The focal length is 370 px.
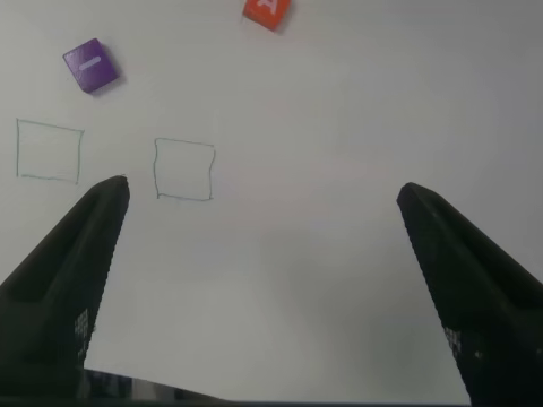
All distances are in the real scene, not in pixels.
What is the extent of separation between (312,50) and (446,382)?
0.341m

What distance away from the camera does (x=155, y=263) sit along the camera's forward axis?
0.309 meters

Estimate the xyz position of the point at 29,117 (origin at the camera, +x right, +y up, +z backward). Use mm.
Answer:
(-194, 70, -276)

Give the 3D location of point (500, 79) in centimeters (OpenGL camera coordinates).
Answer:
(20.4, 11.1, -35.0)

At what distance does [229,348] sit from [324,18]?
299 millimetres

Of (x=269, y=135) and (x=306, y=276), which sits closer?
(x=269, y=135)

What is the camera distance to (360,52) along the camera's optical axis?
0.323 meters

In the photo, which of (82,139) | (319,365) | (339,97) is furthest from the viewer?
(319,365)

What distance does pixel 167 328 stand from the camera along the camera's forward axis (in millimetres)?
318

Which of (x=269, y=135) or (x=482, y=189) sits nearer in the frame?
(x=269, y=135)

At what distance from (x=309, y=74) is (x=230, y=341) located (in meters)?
0.246

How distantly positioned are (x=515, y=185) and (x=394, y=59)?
16.7cm

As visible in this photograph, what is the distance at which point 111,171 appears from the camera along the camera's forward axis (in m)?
0.293

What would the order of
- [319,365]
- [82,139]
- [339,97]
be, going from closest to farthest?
[82,139] < [339,97] < [319,365]

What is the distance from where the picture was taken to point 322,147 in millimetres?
326

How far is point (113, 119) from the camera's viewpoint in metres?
0.289

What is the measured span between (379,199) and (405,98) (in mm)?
91

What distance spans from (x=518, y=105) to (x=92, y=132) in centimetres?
37.8

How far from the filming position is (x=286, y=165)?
32.2 cm

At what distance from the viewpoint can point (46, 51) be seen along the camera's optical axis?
0.274m

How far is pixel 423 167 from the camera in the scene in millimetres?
346

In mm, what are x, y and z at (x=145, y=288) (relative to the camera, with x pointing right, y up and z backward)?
(-110, -75, -310)
